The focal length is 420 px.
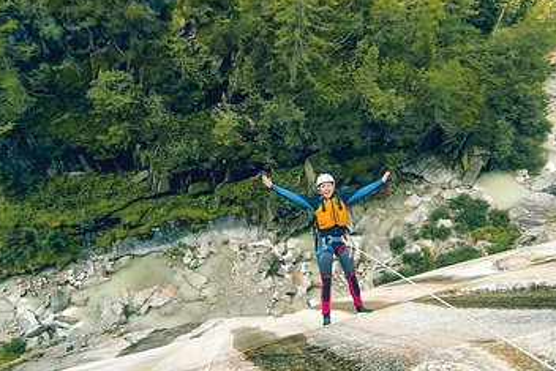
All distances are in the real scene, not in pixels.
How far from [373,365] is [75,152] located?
2285 cm

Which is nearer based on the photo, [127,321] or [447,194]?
[127,321]

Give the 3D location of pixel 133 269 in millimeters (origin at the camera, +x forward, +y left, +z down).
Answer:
(22449, 7613, 4572)

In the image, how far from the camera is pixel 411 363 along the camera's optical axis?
13.7 ft

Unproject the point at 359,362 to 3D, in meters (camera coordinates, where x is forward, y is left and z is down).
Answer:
(4.72, -0.97, 2.10)

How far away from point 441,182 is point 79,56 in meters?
22.9

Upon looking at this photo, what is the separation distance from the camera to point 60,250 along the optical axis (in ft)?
73.2

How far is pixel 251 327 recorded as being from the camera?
34.4 ft

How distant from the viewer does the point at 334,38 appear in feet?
84.5

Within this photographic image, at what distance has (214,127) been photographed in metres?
24.0

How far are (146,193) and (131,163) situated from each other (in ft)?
6.57

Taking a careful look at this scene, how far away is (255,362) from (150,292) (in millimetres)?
17019

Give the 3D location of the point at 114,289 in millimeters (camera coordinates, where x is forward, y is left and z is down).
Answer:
(21644, 8326, 5469)

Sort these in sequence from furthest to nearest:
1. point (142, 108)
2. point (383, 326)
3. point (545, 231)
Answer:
point (142, 108), point (545, 231), point (383, 326)

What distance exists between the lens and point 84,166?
24.1 metres

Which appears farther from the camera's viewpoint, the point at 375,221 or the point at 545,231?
the point at 375,221

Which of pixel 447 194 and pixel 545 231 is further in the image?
pixel 447 194

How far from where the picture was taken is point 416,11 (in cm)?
2590

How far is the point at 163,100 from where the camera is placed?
941 inches

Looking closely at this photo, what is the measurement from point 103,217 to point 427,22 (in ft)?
72.3

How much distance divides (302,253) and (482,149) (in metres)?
14.3

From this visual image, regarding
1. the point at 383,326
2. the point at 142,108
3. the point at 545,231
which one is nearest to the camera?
the point at 383,326

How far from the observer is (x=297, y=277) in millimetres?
22046
